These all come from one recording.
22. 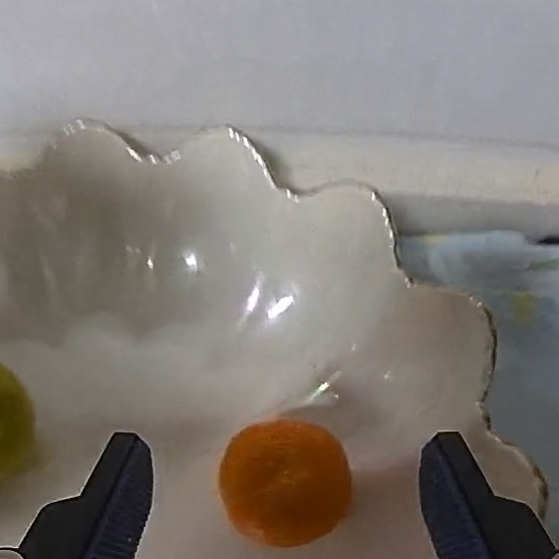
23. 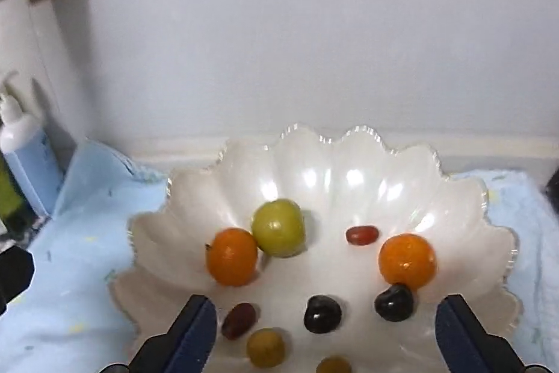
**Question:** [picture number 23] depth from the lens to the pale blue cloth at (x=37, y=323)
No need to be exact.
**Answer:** 25 cm

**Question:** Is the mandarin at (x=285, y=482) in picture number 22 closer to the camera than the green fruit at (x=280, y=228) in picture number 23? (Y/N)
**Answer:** Y

